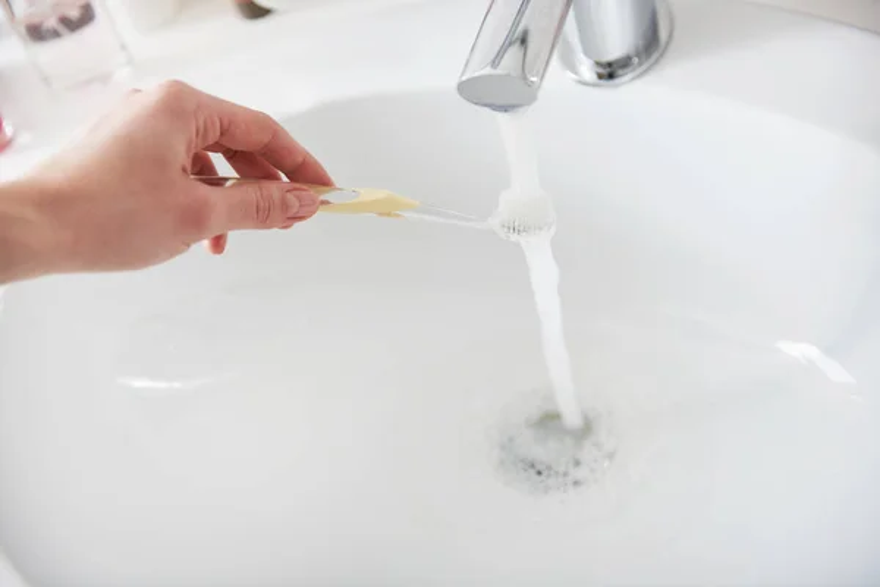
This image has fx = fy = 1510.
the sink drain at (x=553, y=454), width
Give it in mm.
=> 63mm
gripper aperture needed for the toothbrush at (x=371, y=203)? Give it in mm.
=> 12mm
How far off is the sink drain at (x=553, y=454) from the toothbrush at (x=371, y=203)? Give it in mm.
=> 182mm
